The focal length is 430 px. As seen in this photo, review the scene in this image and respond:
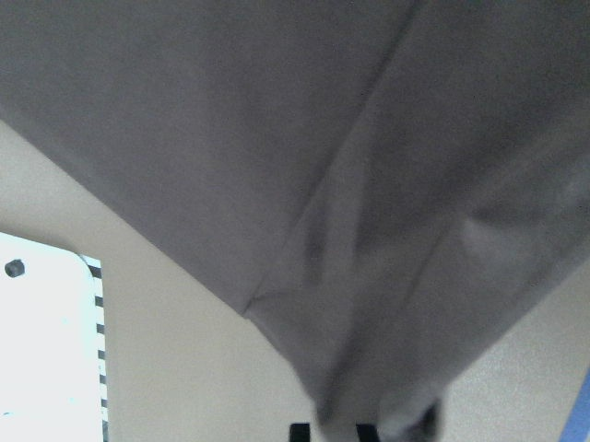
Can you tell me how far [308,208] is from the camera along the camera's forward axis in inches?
7.98

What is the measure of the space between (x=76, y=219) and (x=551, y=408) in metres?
0.255

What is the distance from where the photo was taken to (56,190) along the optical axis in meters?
0.231

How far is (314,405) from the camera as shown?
0.726ft

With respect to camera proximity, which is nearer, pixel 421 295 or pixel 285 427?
pixel 421 295

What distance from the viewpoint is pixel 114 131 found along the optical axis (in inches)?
9.16

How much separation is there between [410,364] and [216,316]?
0.102 meters

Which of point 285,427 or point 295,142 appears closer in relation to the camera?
point 295,142

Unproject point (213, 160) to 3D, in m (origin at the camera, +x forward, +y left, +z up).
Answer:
(0.204, 0.040, 0.028)

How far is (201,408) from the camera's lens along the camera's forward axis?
247 mm

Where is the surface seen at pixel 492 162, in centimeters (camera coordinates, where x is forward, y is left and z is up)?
(17.9, -8.2, 2.4)

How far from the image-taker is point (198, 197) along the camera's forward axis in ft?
0.690

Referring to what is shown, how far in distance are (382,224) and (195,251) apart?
0.095m

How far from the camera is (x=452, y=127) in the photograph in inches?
7.19

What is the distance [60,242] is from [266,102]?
14.2 centimetres

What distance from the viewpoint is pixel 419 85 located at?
0.593ft

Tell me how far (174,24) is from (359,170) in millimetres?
107

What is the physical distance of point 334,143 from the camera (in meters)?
0.195

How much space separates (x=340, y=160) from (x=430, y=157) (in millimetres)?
39

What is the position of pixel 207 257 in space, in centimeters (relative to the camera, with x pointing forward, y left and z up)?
(21.8, 4.5, -1.9)

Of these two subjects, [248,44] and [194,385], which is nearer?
[248,44]
